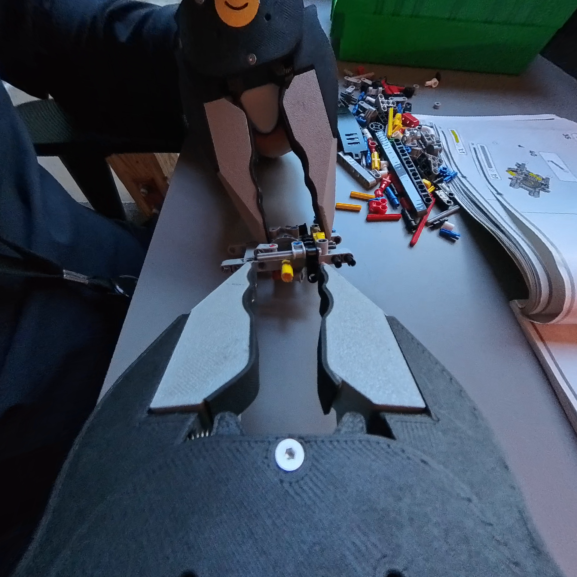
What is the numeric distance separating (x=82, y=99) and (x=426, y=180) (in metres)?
0.38

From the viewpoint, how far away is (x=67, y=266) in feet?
0.58

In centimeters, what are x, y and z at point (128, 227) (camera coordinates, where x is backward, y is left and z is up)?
(-34.2, 22.6, 8.7)

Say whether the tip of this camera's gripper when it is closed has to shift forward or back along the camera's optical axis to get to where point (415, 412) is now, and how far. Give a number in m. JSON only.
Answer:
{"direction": "back", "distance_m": 0.090}

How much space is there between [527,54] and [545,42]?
0.02m

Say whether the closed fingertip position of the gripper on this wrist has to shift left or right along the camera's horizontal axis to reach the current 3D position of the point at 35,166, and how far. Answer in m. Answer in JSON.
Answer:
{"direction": "left", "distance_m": 0.192}

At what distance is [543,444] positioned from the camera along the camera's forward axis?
0.469ft

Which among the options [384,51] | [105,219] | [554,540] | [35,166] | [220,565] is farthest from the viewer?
[384,51]

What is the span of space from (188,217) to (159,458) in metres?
0.20

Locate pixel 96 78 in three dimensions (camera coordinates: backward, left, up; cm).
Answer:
(-24.9, 19.8, 21.6)

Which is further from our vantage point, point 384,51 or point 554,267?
point 384,51

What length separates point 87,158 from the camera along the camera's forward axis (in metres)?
0.33

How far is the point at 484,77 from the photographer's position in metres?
0.35

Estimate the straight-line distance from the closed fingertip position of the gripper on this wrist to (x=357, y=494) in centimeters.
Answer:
12.1

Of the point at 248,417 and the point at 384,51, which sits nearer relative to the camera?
the point at 248,417

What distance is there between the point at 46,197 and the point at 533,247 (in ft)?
1.20

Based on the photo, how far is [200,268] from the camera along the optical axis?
7.61 inches

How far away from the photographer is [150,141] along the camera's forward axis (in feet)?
0.92

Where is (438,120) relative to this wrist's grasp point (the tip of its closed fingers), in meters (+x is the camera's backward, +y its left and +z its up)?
(-0.141, -0.182, 0.190)

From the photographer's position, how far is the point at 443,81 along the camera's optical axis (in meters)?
0.34

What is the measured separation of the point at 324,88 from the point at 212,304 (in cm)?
14.9

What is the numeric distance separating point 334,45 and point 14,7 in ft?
1.25

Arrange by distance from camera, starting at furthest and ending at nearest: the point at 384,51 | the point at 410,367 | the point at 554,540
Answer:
the point at 384,51, the point at 554,540, the point at 410,367

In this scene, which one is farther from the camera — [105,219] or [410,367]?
[105,219]

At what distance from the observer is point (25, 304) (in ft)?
0.50

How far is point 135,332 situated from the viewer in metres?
0.17

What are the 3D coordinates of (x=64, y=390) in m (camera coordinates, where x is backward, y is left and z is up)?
(-0.164, 0.152, -0.069)
